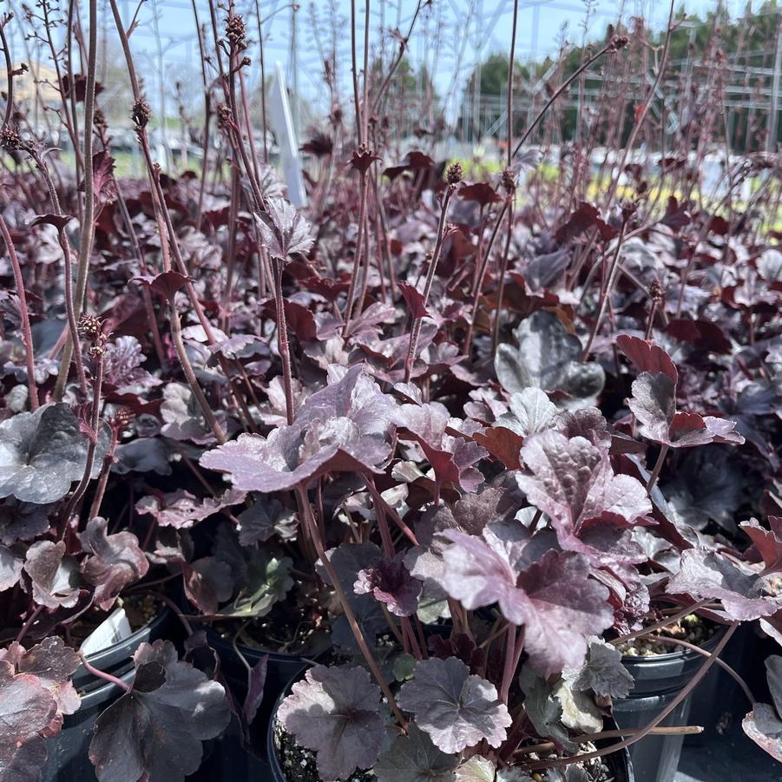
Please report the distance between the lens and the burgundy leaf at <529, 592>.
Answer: 52.1cm
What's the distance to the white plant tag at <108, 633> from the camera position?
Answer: 74.7cm
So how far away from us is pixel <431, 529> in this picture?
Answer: 59.7cm
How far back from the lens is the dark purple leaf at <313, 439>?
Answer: 54.4cm
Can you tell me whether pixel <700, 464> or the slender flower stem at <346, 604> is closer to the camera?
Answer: The slender flower stem at <346, 604>
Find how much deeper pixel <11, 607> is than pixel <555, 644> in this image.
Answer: 26.4cm
